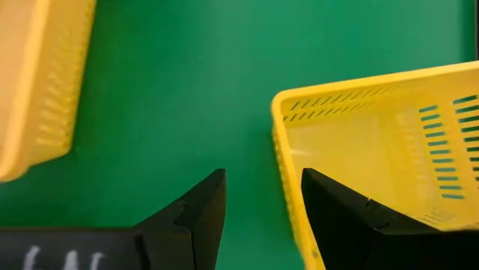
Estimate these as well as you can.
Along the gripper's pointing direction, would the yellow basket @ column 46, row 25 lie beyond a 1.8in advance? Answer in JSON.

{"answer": false}

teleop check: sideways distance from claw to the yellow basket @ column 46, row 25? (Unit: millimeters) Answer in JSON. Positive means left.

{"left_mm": 100}

